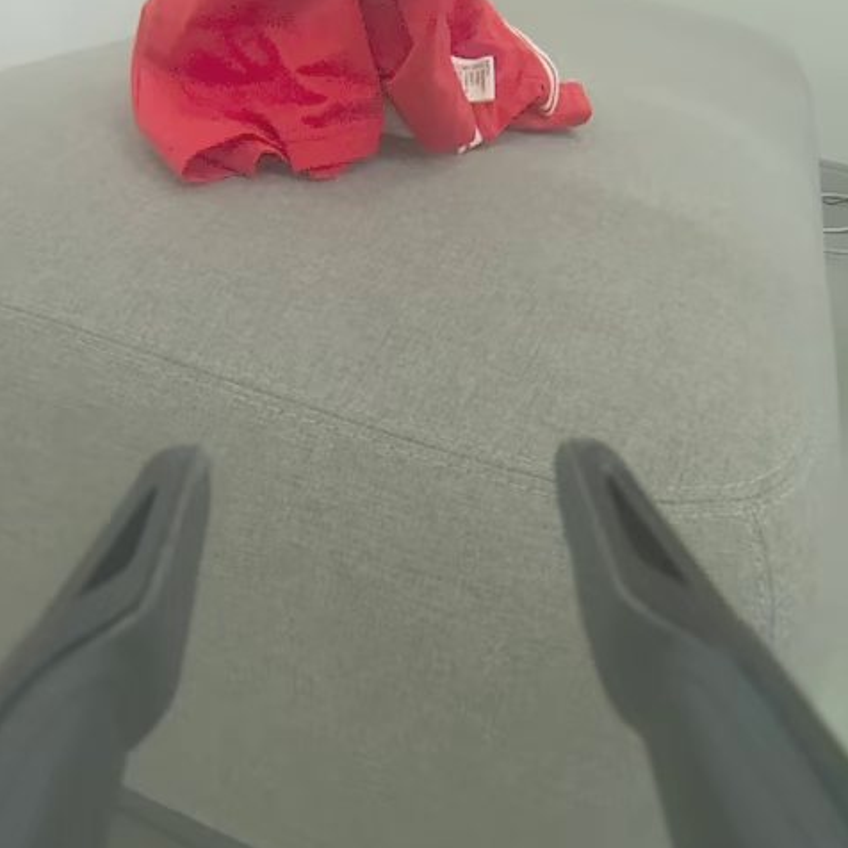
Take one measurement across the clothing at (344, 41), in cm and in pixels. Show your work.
Real size: about 19.0 cm
Opposite edges: (133, 51), (522, 34)
Size in pixels = sqrt((522 - 133)^2 + (51 - 34)^2) = 389 px
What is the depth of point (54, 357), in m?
0.321
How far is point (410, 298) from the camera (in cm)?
32.5
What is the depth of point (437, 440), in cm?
28.7
